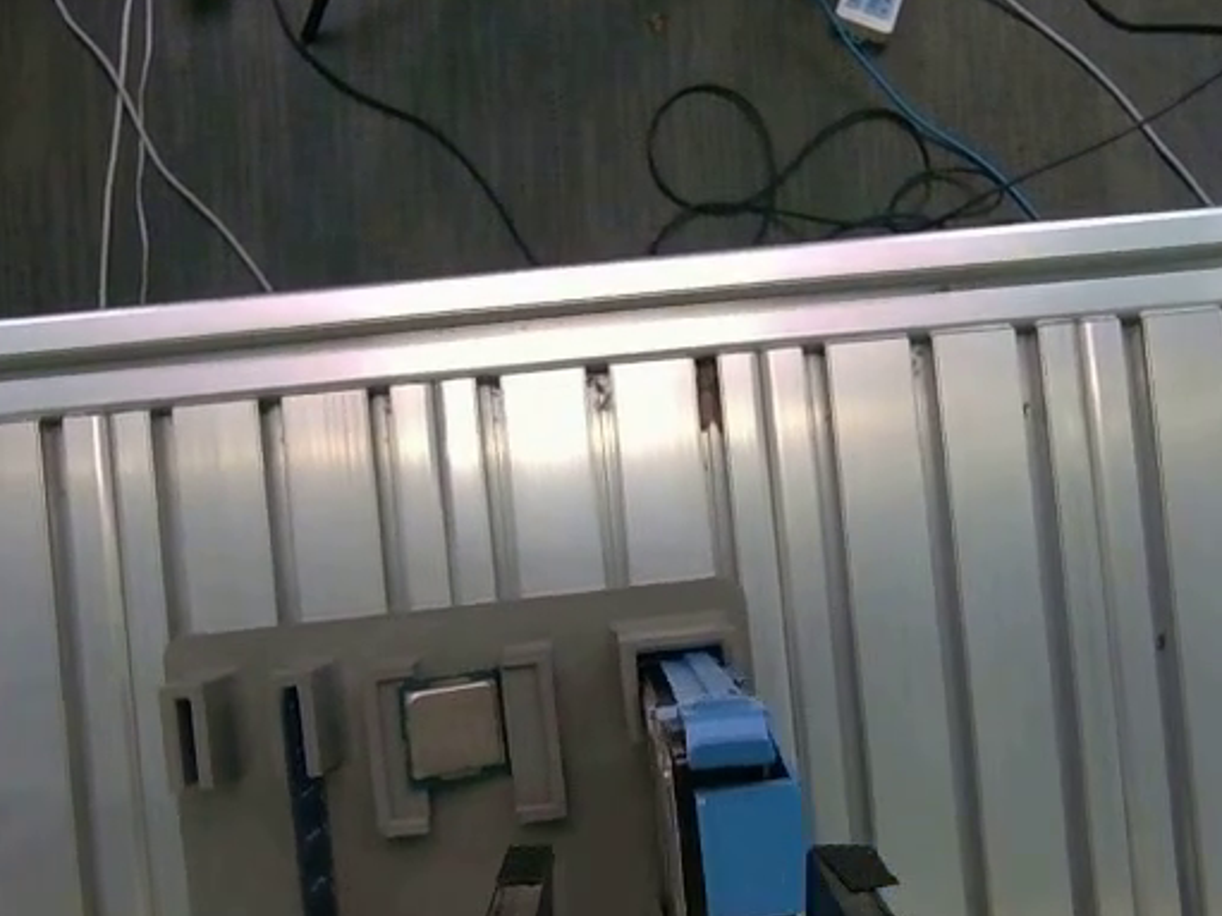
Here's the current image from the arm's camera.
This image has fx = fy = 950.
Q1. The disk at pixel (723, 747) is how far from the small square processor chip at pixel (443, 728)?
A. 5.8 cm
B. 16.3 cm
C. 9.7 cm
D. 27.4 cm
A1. B

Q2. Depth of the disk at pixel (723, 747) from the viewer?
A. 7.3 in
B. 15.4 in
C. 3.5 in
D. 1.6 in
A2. A

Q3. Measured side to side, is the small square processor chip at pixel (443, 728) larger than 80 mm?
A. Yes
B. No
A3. B

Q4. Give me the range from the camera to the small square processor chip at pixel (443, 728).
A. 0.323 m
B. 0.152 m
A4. A

